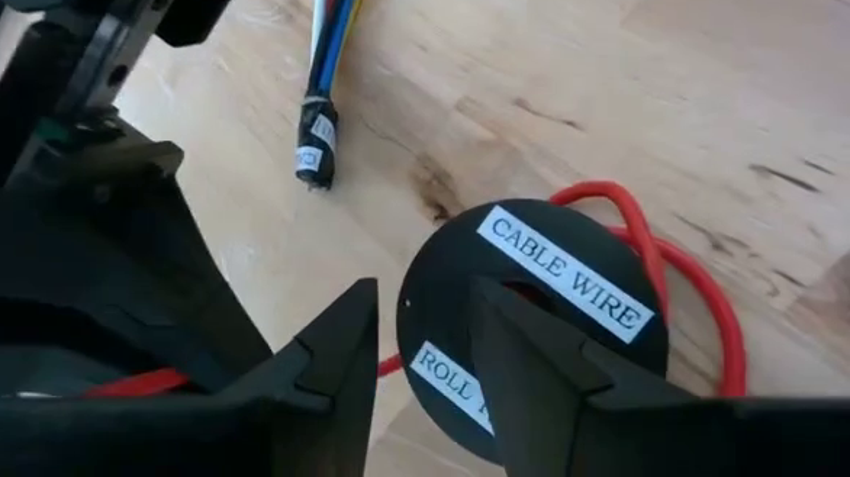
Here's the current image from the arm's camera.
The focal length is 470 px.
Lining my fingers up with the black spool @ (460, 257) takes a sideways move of 0.01 m to the right.
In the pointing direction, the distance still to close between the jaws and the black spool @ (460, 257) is 0.02 m.
